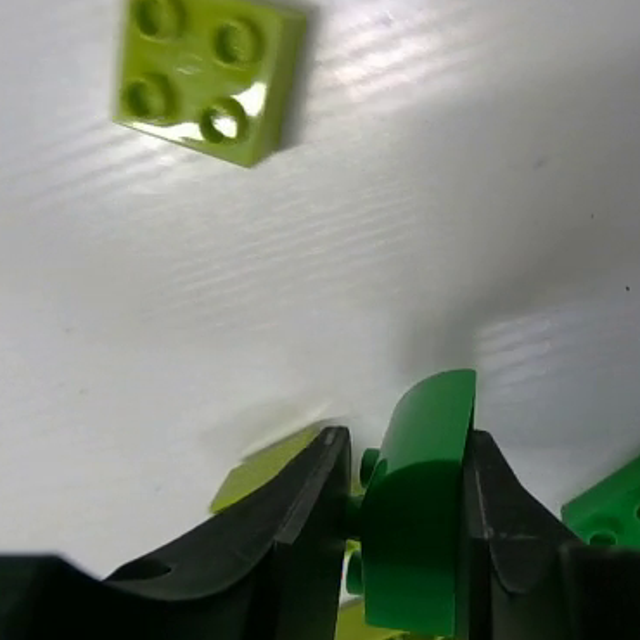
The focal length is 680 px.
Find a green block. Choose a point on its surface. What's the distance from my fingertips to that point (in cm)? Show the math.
Where the fingertips would meet: at (389, 447), depth ≈ 14.9 cm
Green block: at (211, 57), depth ≈ 13.4 cm
Ahead = object depth - fingertip depth = 13.4 - 14.9 = -1.5 cm
Right of the fingertips ≈ -3.5 cm
Down from the fingertips ≈ -7.9 cm
Straight-line distance = √(ahead² + right² + down²) = √((-1.5)² + (-3.5)² + (-7.9)²) = 8.8 cm
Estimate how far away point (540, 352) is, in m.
0.18
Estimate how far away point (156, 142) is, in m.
0.16
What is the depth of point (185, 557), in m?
0.08
